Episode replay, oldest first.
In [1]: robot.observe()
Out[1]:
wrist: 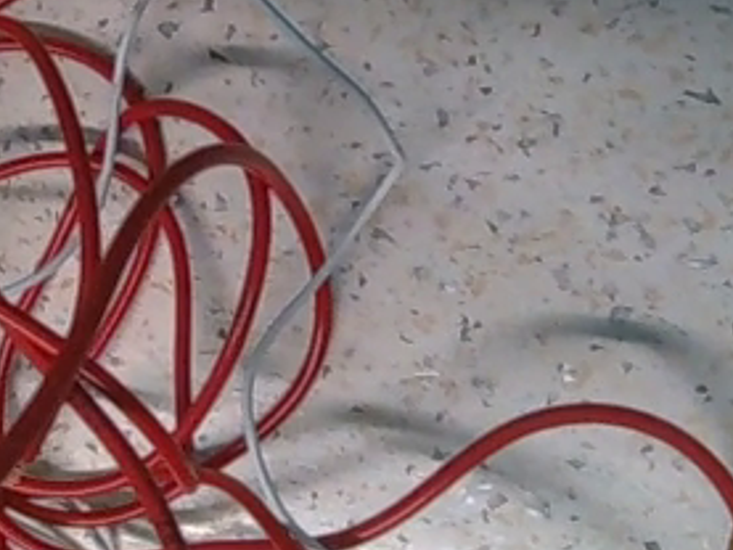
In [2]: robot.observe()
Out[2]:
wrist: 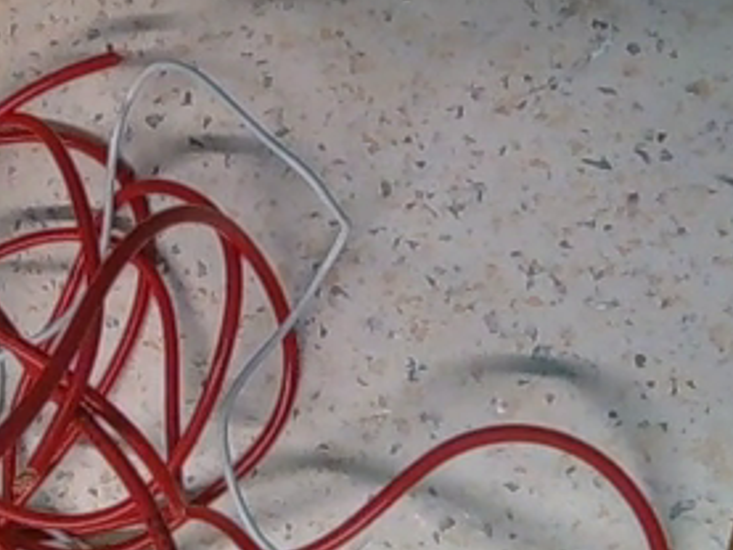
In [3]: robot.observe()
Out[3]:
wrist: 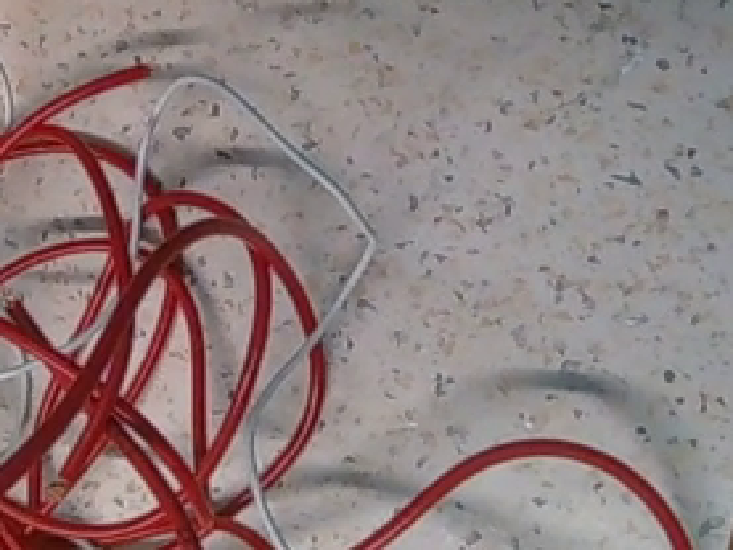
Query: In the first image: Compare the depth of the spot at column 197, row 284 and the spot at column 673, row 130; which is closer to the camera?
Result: Depth-wise, of the spot at column 197, row 284 and the spot at column 673, row 130, the nearer is the spot at column 673, row 130.
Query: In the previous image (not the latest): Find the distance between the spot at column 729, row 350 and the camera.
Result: Looking through the camera, the spot at column 729, row 350 is about 8.0 in away.
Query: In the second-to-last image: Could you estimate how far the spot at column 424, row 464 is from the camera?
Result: The camera depth at the spot at column 424, row 464 is 7.8 in.
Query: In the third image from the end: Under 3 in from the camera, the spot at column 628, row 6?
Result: Nope
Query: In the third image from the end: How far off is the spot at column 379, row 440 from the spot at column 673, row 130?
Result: The spot at column 673, row 130 and the spot at column 379, row 440 sit about 3.0 in from each other.
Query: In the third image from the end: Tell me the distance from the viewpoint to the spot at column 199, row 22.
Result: The spot at column 199, row 22 lies at roughly 7.7 in from the camera.
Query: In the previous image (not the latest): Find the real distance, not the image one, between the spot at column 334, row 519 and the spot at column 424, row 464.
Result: The real-world distance between the spot at column 334, row 519 and the spot at column 424, row 464 is approximately 1.5 in.
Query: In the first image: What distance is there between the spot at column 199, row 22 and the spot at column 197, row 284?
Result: In the real scene, the spot at column 199, row 22 and the spot at column 197, row 284 are separated by 2.0 in, point to point.
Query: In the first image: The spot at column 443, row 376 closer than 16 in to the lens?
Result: Yep
